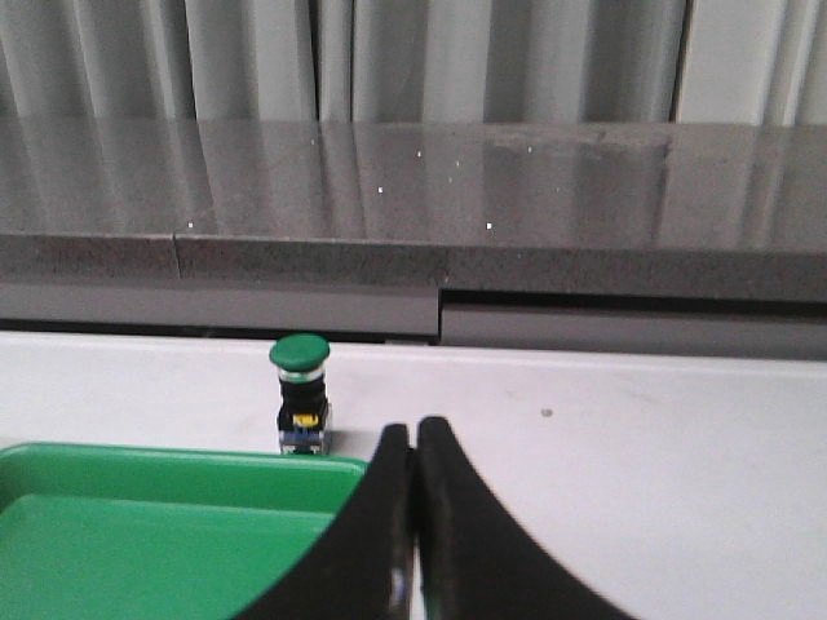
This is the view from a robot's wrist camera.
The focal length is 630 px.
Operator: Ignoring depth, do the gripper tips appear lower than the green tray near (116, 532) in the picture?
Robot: No
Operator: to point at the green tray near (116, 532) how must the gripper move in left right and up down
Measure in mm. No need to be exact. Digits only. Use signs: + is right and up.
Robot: (-170, -182)
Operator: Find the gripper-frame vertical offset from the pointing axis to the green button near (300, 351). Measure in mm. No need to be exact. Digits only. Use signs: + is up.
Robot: -101
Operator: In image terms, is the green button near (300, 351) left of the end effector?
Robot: Yes
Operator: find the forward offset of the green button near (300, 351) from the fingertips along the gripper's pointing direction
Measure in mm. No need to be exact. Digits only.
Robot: 260
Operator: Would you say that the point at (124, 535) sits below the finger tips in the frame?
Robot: Yes
